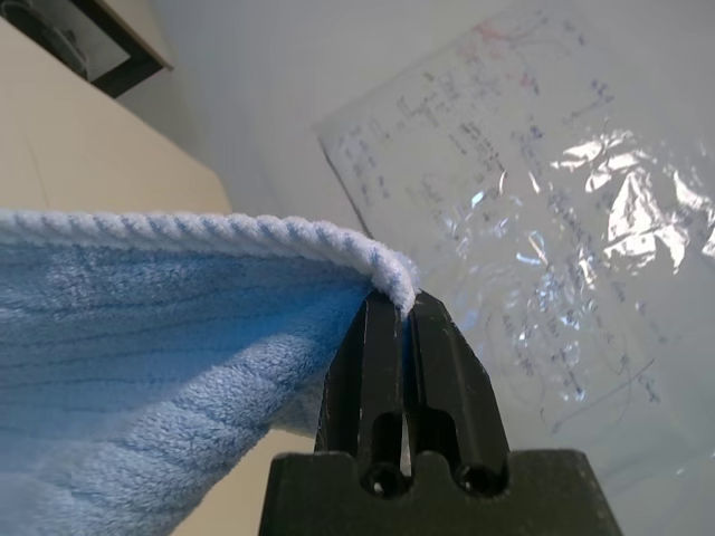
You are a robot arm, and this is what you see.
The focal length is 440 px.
Given the shiny sheet seen at (582,168) and pixel (228,286), return the one farther from the camera. The shiny sheet seen at (582,168).
how far away is pixel (404,141) from the camera in this shot 1398mm.
How much more distant from the viewpoint is pixel (378,60) than pixel (442,477)? 1400mm.
In this picture, how far from the camera is pixel (215,225)? 129mm.
